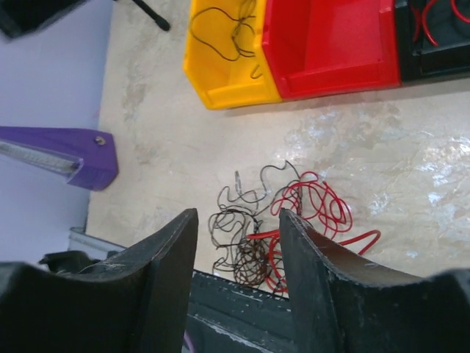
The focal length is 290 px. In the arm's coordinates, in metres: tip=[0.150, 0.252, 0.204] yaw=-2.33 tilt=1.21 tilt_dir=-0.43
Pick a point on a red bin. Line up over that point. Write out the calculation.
Red bin: pixel (327, 47)
Going straight down, the gripper lands at: (362, 228)
Offset right in the image ~ -0.015 m
Offset up in the image ~ 0.203 m
Image right, in the arm's axes = (cos(yaw), sin(yaw)) = (cos(-2.33), sin(-2.33)) = (-0.688, -0.725)
Image up, in the arm's axes = (-sin(yaw), cos(yaw)) = (0.725, -0.688)
Move = offset right * image right + offset up * image up = -0.015 * (-0.688, -0.725) + 0.203 * (0.725, -0.688) = (0.157, -0.129) m
Target = tip + move = (0.150, 0.252) + (0.157, -0.129) = (0.307, 0.123) m
Length of the move = sqrt(0.157**2 + (-0.129)**2) = 0.203 m
Already lined up (within 0.02 m)? 0.203 >= 0.02, so no
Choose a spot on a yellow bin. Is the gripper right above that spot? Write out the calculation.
Yellow bin: pixel (225, 68)
Going straight down, the gripper lands at: (362, 228)
Offset right in the image ~ -0.159 m
Offset up in the image ~ 0.230 m
Image right, in the arm's axes = (cos(yaw), sin(yaw)) = (cos(-2.33), sin(-2.33)) = (-0.688, -0.725)
Image up, in the arm's axes = (-sin(yaw), cos(yaw)) = (0.725, -0.688)
Move = offset right * image right + offset up * image up = -0.159 * (-0.688, -0.725) + 0.230 * (0.725, -0.688) = (0.276, -0.043) m
Target = tip + move = (0.150, 0.252) + (0.276, -0.043) = (0.426, 0.209) m
Length of the move = sqrt(0.276**2 + (-0.043)**2) = 0.279 m
Lined up (within 0.02 m)? 0.279 >= 0.02, so no
